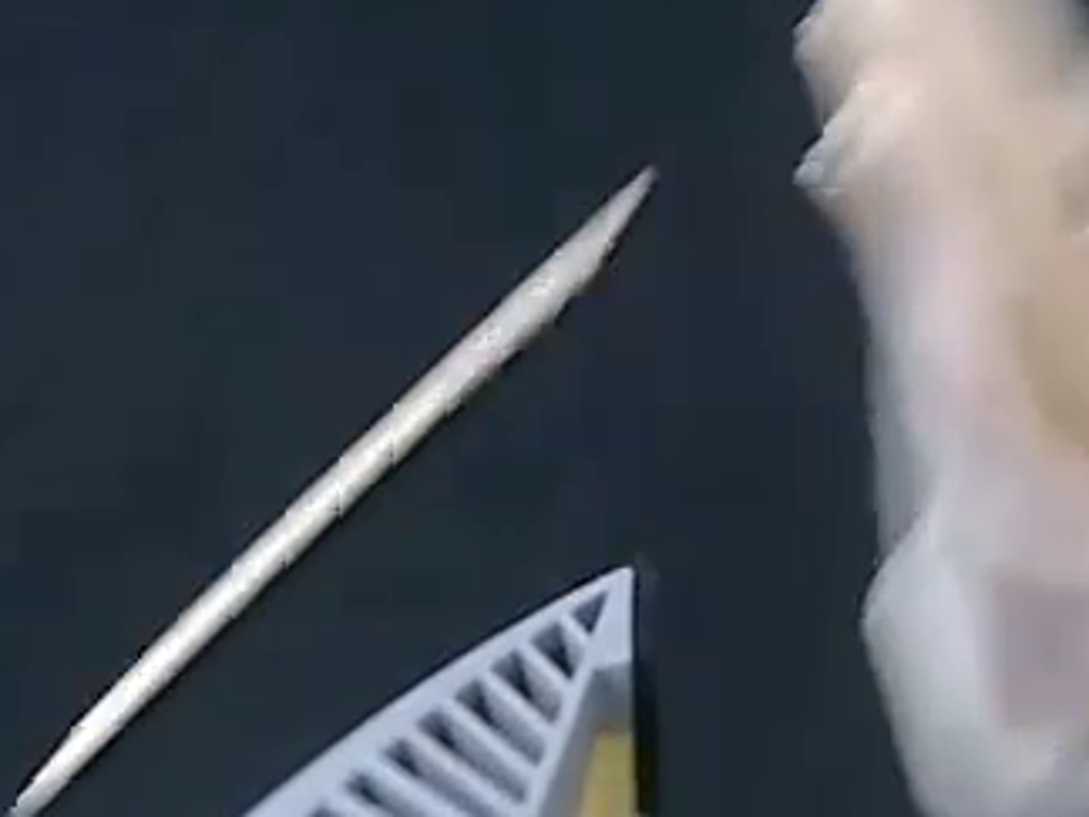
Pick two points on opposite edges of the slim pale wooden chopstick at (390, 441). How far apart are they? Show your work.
True size ≈ 18.7 cm
Endpoints: (10, 807), (647, 194)
Size in the image = √((647 − 10)² + (807 − 194)²) = 884 px
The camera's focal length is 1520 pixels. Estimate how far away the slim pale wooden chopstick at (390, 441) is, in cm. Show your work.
Depth = focal length × true size ÷ size in the image = 1520 × 18.7 ÷ 884 = 32.2 cm
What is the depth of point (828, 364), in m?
0.34
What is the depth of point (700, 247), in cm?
35.2
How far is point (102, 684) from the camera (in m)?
0.32
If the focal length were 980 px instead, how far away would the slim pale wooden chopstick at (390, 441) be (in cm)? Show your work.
Depth = focal length × true size ÷ size in the image = 980 × 18.7 ÷ 884 = 20.7 cm
